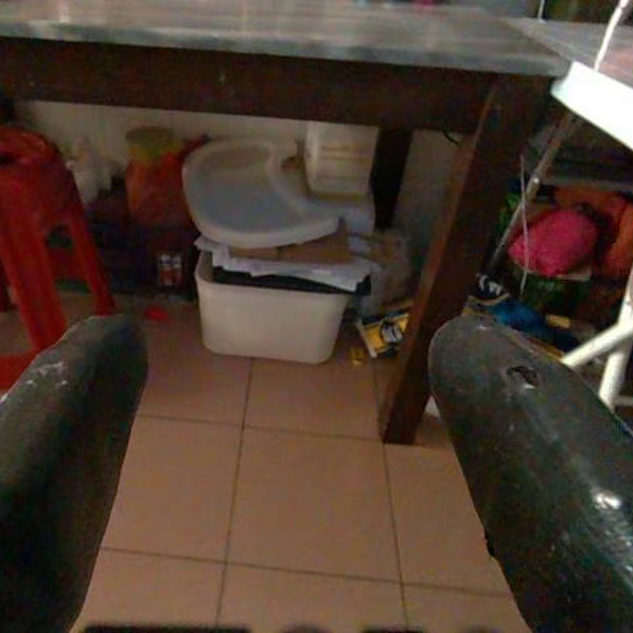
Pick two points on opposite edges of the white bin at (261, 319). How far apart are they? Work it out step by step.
Physical span ≈ 28.0 cm
Edges: (199, 307), (336, 335)
Span in the image = √((336 - 199)² + (335 - 307)²) = 140 px
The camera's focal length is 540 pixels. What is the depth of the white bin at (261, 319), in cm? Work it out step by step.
Depth = focal length · physical span / span in the image = 540 · 28.0 / 140 = 108.0 cm
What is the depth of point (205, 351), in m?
1.162
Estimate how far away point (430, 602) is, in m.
0.805
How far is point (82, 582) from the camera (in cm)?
7.2
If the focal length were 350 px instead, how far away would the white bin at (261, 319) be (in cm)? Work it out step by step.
Depth = focal length · physical span / span in the image = 350 · 28.0 / 140 = 70.0 cm
